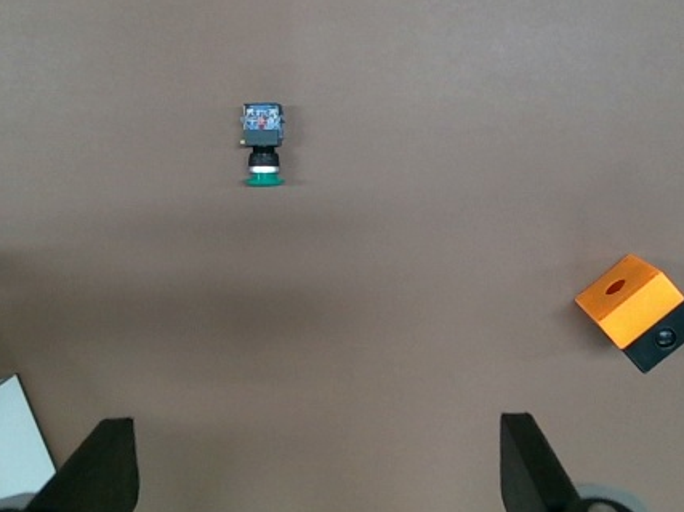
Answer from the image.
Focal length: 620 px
For the gripper to line up with the green-capped button seen at (x=265, y=141), what vertical move in the gripper's frame is needed, in centimetres? Round it. Just the number. Count up as positive.
+7
Looking at the image, is the green-capped button seen at (x=265, y=141) situated on the gripper's left or right?
left
Please estimate how far the green-capped button seen at (x=265, y=141) lies ahead of the gripper tips along its pointing axis. I need it in centimetres. Round it. Just the number.
44
